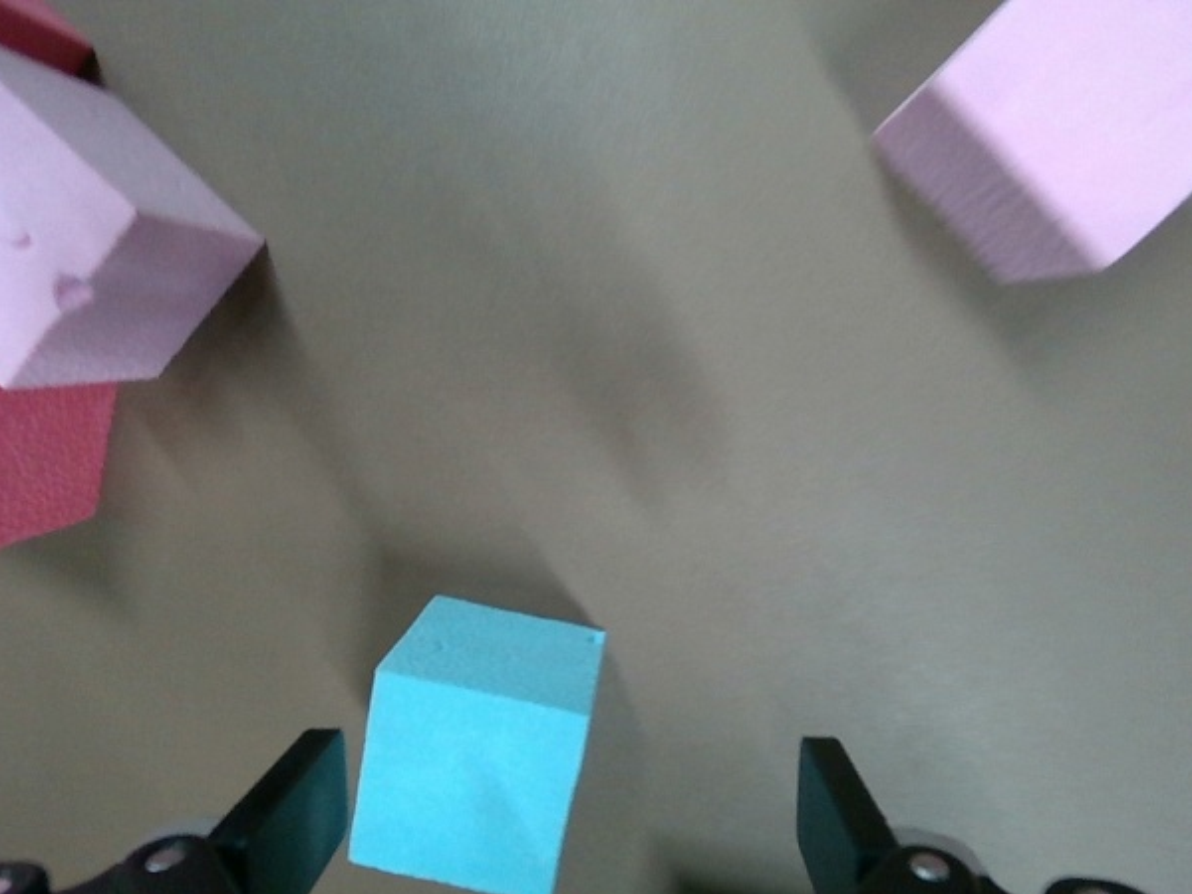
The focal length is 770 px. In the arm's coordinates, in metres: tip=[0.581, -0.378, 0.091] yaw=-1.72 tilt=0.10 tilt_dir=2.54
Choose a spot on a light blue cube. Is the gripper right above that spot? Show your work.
Light blue cube: pixel (481, 706)
Spot straight below the gripper: (603, 621)
Error right in the picture ≈ -0.029 m
Error up in the picture ≈ -0.003 m
Picture right, in the arm's axes = (cos(yaw), sin(yaw)) = (cos(-1.72), sin(-1.72)) = (-0.149, -0.989)
Picture up, in the arm's axes = (-sin(yaw), cos(yaw)) = (0.989, -0.149)
Move = error right * picture right + error up * picture up = -0.029 * (-0.149, -0.989) + (-0.003) * (0.989, -0.149) = (0.001, 0.029) m
New position = tip + move = (0.581, -0.378) + (0.001, 0.029) = (0.582, -0.349) m
Length of the move = sqrt(0.001^2 + 0.029^2) = 0.029 m
Lined up (within 0.02 m)? 0.029 >= 0.02, so no
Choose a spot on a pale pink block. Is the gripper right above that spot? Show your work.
Pale pink block: pixel (110, 249)
Spot straight below the gripper: (603, 621)
Error right in the picture ≈ -0.115 m
Error up in the picture ≈ 0.116 m
Picture right, in the arm's axes = (cos(yaw), sin(yaw)) = (cos(-1.72), sin(-1.72)) = (-0.149, -0.989)
Picture up, in the arm's axes = (-sin(yaw), cos(yaw)) = (0.989, -0.149)
Move = error right * picture right + error up * picture up = -0.115 * (-0.149, -0.989) + 0.116 * (0.989, -0.149) = (0.132, 0.096) m
New position = tip + move = (0.581, -0.378) + (0.132, 0.096) = (0.713, -0.282) m
Length of the move = sqrt(0.132^2 + 0.096^2) = 0.163 m
Lined up (within 0.02 m)? 0.163 >= 0.02, so no
